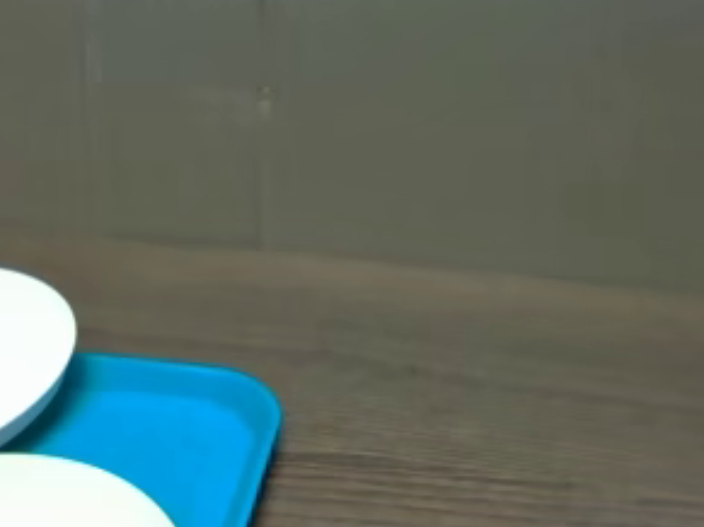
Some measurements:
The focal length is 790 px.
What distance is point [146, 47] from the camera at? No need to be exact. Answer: ~61 cm
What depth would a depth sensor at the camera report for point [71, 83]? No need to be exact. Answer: ~63 cm
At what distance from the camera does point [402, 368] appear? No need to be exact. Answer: ~50 cm
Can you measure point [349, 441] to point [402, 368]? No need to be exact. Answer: ~8 cm
